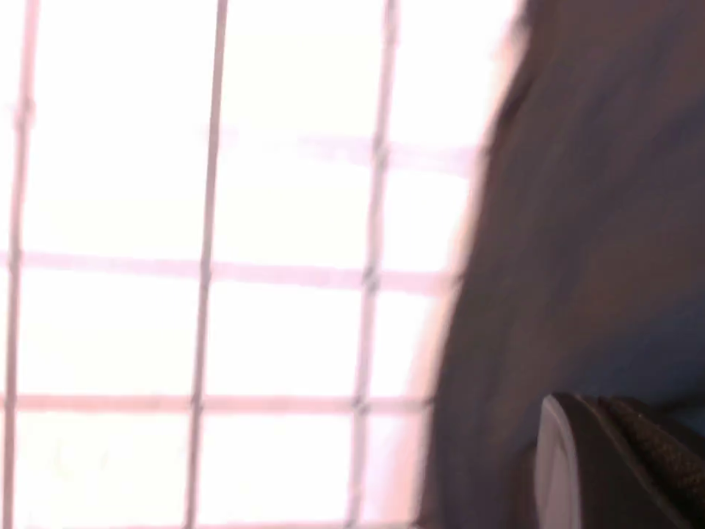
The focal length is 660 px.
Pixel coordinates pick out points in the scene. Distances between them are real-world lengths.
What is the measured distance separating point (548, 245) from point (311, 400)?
0.085 metres

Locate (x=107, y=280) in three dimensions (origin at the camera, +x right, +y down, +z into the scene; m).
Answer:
(-0.064, 0.004, 0.173)

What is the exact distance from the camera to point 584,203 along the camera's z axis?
0.662 feet

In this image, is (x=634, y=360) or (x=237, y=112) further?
(x=634, y=360)

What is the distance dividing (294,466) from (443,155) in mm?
99

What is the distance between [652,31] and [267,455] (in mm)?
167

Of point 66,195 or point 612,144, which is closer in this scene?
point 66,195

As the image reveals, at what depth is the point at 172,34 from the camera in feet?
0.565

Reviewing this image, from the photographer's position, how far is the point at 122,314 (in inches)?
6.86

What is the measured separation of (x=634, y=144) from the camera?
0.660ft

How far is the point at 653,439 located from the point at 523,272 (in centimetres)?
10.6

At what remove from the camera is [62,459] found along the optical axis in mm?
175

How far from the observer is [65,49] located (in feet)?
0.546

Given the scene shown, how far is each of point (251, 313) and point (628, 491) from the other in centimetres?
11.7

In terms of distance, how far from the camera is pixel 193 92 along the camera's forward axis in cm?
17.4

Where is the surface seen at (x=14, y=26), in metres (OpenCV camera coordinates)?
(-0.083, -0.058, 0.163)

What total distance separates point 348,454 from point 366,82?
0.106m

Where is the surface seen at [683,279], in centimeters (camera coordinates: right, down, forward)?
(10.0, 0.5, 20.2)

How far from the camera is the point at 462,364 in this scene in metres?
0.201

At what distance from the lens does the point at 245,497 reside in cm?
18.8
